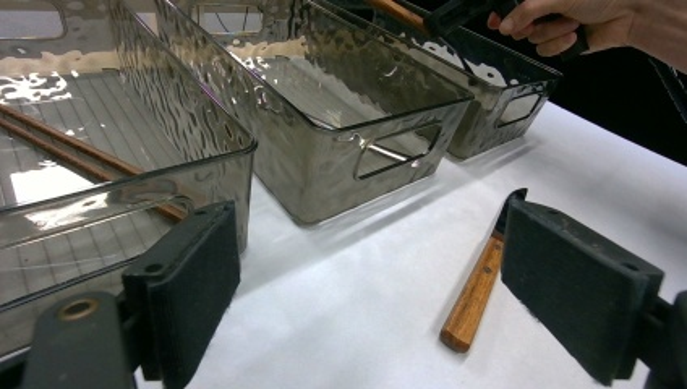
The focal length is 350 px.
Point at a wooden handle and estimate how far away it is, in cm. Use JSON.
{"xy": [459, 329], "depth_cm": 18.8}
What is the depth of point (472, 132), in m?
0.322
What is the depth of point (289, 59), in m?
0.440
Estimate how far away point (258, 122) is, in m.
0.230
